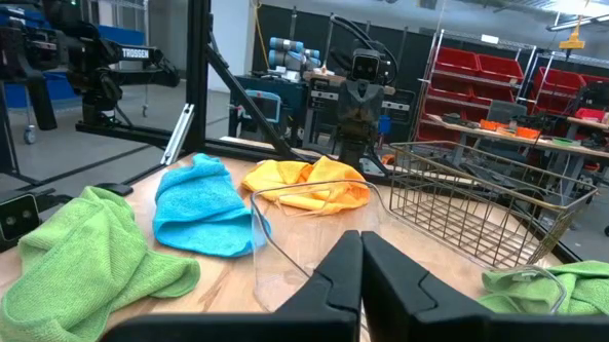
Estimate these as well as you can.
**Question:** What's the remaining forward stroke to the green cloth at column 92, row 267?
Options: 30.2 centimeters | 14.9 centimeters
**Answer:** 14.9 centimeters

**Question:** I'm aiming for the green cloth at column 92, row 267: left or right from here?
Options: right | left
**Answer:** left

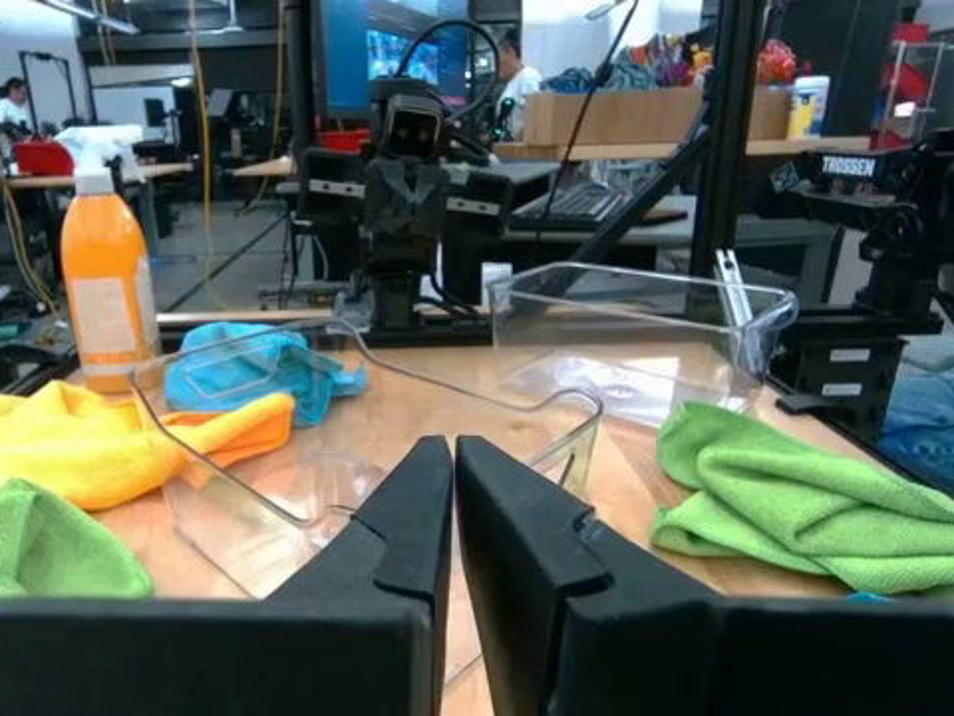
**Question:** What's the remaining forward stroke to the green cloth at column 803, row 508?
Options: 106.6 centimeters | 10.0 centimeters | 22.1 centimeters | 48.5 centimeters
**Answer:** 22.1 centimeters

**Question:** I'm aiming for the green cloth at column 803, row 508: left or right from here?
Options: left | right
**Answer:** right

